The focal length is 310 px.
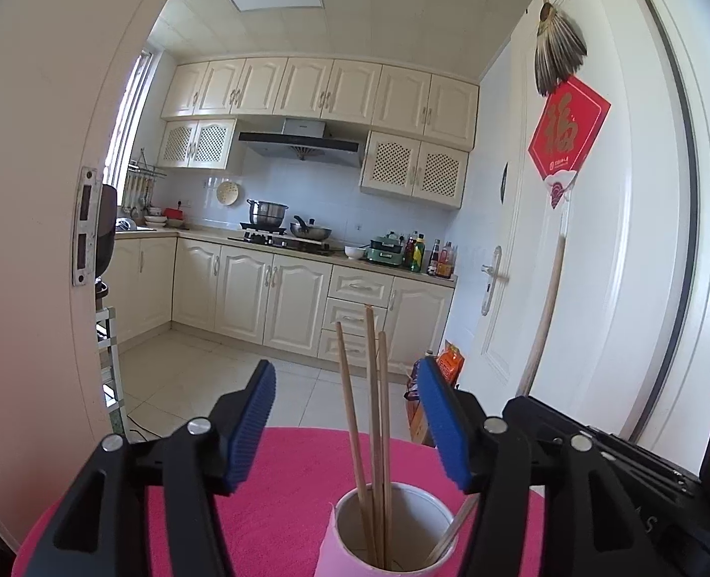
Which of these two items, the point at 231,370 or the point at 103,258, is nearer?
the point at 103,258

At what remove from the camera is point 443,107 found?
1.883 m

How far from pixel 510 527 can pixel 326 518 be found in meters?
0.271

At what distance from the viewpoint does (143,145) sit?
186.6 centimetres

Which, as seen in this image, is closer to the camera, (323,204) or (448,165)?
(448,165)

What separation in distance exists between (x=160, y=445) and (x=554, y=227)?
80.5 cm

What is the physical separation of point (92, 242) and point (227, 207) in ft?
7.619

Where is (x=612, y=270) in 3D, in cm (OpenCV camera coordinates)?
(44.7, -3.0, 40.0)

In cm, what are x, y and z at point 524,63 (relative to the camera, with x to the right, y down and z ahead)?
(62.8, -81.9, 78.4)

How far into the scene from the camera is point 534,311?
67.9 centimetres

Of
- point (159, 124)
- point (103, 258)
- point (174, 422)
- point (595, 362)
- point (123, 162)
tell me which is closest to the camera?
point (595, 362)

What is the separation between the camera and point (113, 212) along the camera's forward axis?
61.8cm

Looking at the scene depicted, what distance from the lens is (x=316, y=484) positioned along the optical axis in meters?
0.281

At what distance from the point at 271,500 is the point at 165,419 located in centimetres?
126.5

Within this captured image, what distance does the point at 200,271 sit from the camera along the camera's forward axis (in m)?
1.991

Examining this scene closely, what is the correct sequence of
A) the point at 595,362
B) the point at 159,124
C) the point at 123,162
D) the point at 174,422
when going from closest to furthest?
the point at 595,362
the point at 174,422
the point at 123,162
the point at 159,124

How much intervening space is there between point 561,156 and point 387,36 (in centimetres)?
164.9

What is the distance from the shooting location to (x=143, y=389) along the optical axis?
129.2cm

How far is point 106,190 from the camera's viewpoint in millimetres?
574

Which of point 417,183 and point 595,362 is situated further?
point 417,183

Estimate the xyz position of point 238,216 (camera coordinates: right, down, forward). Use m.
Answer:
(-0.957, -0.595, 2.394)

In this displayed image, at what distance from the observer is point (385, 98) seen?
74.97 inches

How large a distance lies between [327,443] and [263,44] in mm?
2563
